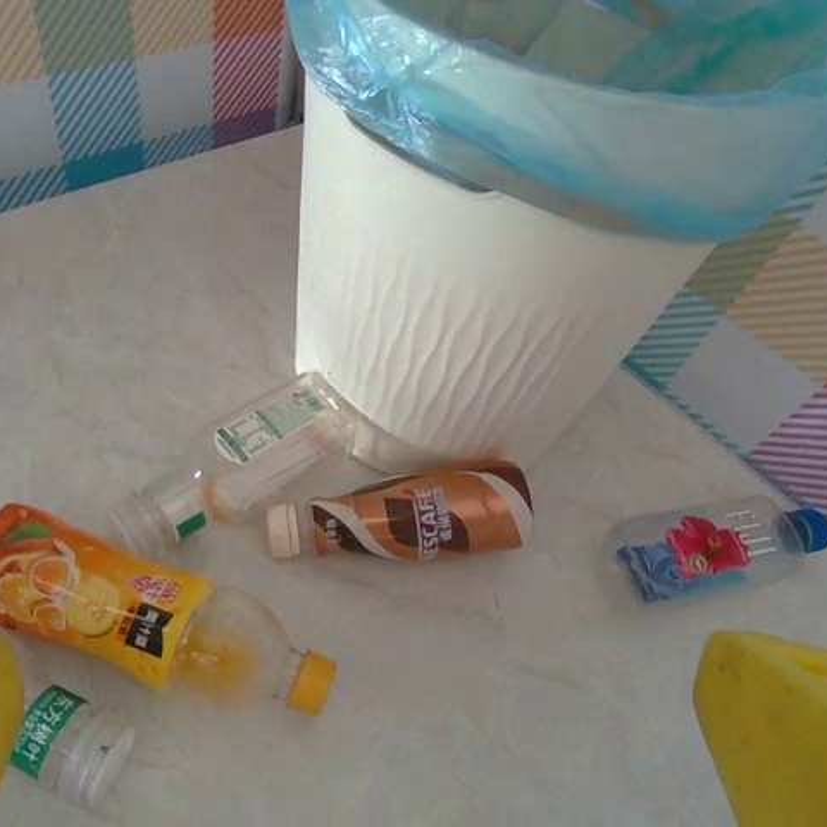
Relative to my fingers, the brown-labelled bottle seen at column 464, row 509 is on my right.
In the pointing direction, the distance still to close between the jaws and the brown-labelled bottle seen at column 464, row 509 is 27.6 centimetres.
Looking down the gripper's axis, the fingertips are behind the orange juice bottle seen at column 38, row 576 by 20.4 centimetres.
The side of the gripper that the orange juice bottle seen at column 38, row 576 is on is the left.
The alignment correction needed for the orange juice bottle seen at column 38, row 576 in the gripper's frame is 16.0 centimetres to the left and 15.3 centimetres down.
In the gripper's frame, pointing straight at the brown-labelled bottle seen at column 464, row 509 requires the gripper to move down.
